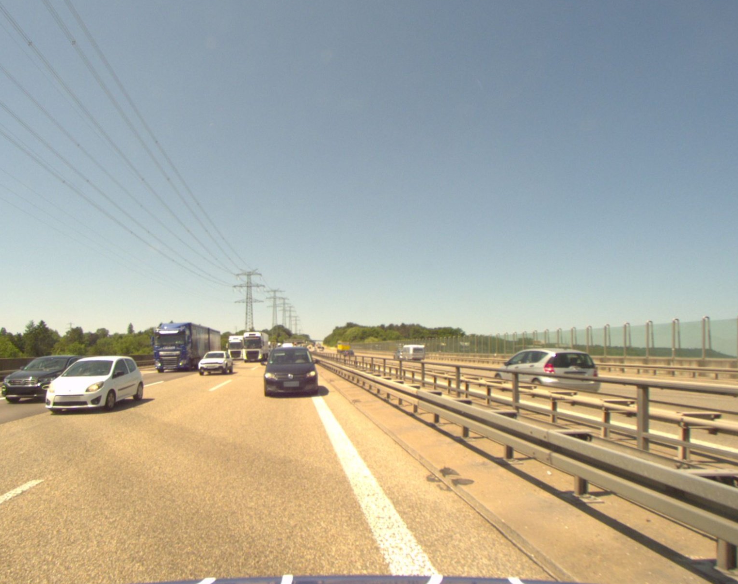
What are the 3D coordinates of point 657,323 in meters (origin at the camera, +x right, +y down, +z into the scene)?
(18.48, 2.39, 33.42)

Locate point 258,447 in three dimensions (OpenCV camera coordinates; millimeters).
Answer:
(-1922, 2633, 7055)

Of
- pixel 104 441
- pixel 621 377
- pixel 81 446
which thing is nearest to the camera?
pixel 81 446

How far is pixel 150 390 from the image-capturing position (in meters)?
17.1

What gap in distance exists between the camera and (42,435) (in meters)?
7.70

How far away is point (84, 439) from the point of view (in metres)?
7.51

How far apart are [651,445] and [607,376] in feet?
12.0

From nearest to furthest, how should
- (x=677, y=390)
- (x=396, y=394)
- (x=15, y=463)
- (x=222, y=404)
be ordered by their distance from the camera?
1. (x=15, y=463)
2. (x=396, y=394)
3. (x=677, y=390)
4. (x=222, y=404)

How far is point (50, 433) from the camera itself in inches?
313

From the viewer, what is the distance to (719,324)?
1141 inches

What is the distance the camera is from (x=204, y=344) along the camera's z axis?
38.2 metres

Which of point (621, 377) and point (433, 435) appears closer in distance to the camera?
point (433, 435)

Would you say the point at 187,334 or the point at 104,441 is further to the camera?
the point at 187,334

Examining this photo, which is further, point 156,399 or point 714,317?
point 714,317

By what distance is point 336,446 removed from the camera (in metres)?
7.19

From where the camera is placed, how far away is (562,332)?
142 ft

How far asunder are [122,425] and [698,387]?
1219 centimetres

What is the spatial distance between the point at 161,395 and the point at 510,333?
43.9 meters

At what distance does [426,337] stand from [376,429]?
74419 millimetres

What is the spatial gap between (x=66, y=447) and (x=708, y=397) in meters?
12.3

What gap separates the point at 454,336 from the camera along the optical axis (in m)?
68.4

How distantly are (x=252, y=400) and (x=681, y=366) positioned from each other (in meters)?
10.7

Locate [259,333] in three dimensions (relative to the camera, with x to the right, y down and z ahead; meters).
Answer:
(-14.58, 5.28, 55.25)
